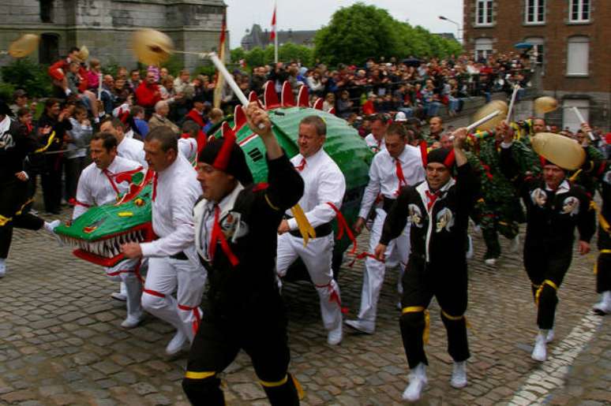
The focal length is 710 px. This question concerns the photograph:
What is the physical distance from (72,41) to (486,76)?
15.8 m

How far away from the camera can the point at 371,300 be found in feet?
23.5

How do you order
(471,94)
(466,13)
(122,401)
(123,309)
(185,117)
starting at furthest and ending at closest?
(466,13) > (471,94) > (185,117) > (123,309) > (122,401)

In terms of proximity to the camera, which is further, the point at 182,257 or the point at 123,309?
the point at 123,309

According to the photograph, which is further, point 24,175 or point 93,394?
point 24,175

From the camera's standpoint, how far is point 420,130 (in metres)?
10.5

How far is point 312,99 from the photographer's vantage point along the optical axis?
57.5 ft

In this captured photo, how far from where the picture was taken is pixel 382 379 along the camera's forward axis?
20.1ft

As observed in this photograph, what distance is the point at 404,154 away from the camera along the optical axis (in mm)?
7625

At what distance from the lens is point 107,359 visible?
6203 millimetres

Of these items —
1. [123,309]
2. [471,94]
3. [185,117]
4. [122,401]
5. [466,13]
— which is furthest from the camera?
[466,13]

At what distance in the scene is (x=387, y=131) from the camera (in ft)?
24.9

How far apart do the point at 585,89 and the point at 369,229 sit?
45.8m

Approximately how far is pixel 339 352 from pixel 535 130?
6590 mm

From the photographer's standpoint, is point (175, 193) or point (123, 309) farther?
point (123, 309)

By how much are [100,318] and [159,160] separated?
2.38 m

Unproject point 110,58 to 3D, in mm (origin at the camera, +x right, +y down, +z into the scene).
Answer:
(-7334, -5423, 26594)

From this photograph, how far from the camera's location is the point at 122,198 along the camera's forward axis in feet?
21.6

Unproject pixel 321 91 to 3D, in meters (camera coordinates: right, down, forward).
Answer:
(0.41, -2.85, 18.11)

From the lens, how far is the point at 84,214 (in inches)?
247

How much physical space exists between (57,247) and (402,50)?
198 ft

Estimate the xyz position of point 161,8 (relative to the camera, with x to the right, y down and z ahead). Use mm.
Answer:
(-5929, -8024, 29156)

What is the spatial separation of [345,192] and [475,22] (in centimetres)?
5133
